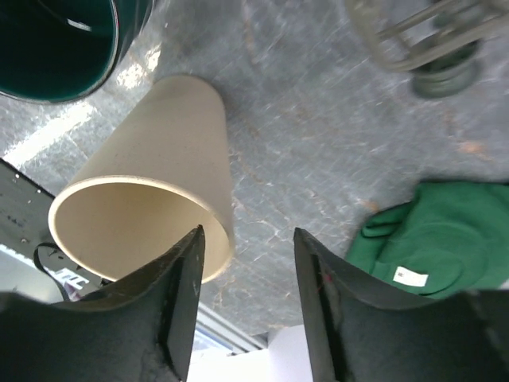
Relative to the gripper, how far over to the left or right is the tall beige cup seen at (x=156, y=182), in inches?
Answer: 1.4 inches to the left
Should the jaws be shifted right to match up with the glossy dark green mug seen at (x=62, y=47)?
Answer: nope
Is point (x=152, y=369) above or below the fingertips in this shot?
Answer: below
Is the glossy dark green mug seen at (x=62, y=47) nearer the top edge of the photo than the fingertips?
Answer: yep
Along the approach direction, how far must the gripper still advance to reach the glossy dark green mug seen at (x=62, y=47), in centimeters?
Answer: 9.3 centimeters
